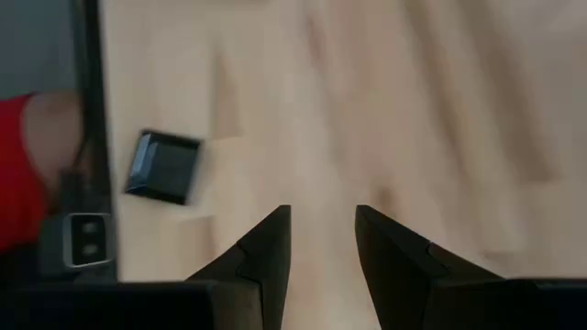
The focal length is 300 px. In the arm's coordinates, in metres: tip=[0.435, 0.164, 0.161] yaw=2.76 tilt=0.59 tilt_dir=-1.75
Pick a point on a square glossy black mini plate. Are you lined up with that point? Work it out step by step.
Square glossy black mini plate: pixel (161, 174)
Where the gripper would land: (335, 225)
Gap right in the image ≈ -0.161 m
Gap up in the image ≈ 0.046 m
Image right, in the arm's axes = (cos(yaw), sin(yaw)) = (cos(2.76), sin(2.76)) = (-0.928, 0.372)
Image up, in the arm's axes = (-sin(yaw), cos(yaw)) = (-0.372, -0.928)
Move = gap right × image right + gap up × image up = -0.161 × (-0.928, 0.372) + 0.046 × (-0.372, -0.928) = (0.132, -0.103) m
Target = tip + move = (0.435, 0.164) + (0.132, -0.103) = (0.567, 0.061) m
Length of the move = √(0.132² + (-0.103)²) = 0.167 m
Lined up (within 0.02 m)? 0.167 ≥ 0.02, so no
